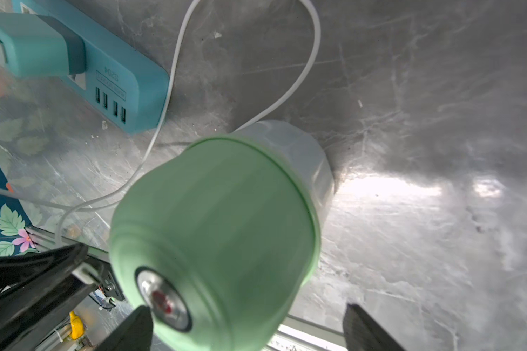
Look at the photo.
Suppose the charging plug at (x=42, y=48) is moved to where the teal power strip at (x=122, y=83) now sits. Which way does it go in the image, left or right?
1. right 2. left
1.

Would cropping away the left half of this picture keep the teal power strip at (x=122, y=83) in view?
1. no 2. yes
1.

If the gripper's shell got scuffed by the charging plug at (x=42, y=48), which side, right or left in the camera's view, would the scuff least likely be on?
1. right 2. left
1.

